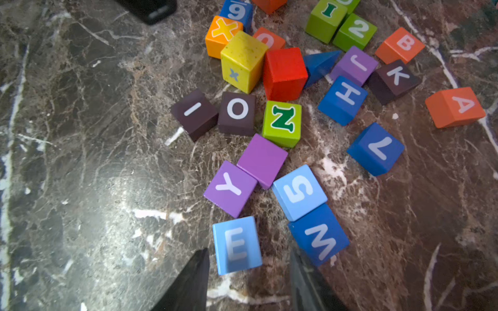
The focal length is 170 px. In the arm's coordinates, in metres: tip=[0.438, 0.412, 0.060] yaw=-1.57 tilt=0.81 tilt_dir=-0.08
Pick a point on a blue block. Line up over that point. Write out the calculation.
Blue block: at (317, 231)
Going straight down, the gripper lands at: (244, 253)
Offset right in the image ≈ 0.050 m
Offset up in the image ≈ 0.013 m
Image right, in the arm's axes = (cos(yaw), sin(yaw)) = (cos(-1.57), sin(-1.57)) = (0.001, -1.000)
Image up, in the arm's axes = (-sin(yaw), cos(yaw)) = (1.000, 0.001)
Move = offset right × image right + offset up × image up = 0.050 × (0.001, -1.000) + 0.013 × (1.000, 0.001) = (0.013, -0.050) m
Target = tip + move = (0.438, 0.412) + (0.013, -0.050) = (0.451, 0.362) m
Length of the move = √(0.013² + (-0.050)²) = 0.052 m
Lined up already (within 0.02 m)? 0.052 ≥ 0.02, so no
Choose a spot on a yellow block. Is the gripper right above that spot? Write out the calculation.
Yellow block: at (242, 54)
Going straight down, the gripper lands at: (244, 253)
Offset right in the image ≈ -0.004 m
Offset up in the image ≈ 0.137 m
Image right, in the arm's axes = (cos(yaw), sin(yaw)) = (cos(-1.57), sin(-1.57)) = (0.001, -1.000)
Image up, in the arm's axes = (-sin(yaw), cos(yaw)) = (1.000, 0.001)
Move = offset right × image right + offset up × image up = -0.004 × (0.001, -1.000) + 0.137 × (1.000, 0.001) = (0.137, 0.004) m
Target = tip + move = (0.438, 0.412) + (0.137, 0.004) = (0.575, 0.416) m
Length of the move = √(0.137² + 0.004²) = 0.137 m
Lined up (within 0.02 m)? 0.137 ≥ 0.02, so no
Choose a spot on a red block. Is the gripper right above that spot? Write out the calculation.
Red block: at (286, 73)
Going straight down, the gripper lands at: (244, 253)
Offset right in the image ≈ 0.030 m
Offset up in the image ≈ 0.121 m
Image right, in the arm's axes = (cos(yaw), sin(yaw)) = (cos(-1.57), sin(-1.57)) = (0.001, -1.000)
Image up, in the arm's axes = (-sin(yaw), cos(yaw)) = (1.000, 0.001)
Move = offset right × image right + offset up × image up = 0.030 × (0.001, -1.000) + 0.121 × (1.000, 0.001) = (0.121, -0.030) m
Target = tip + move = (0.438, 0.412) + (0.121, -0.030) = (0.559, 0.382) m
Length of the move = √(0.121² + (-0.030)²) = 0.125 m
Lined up (within 0.02 m)? 0.125 ≥ 0.02, so no
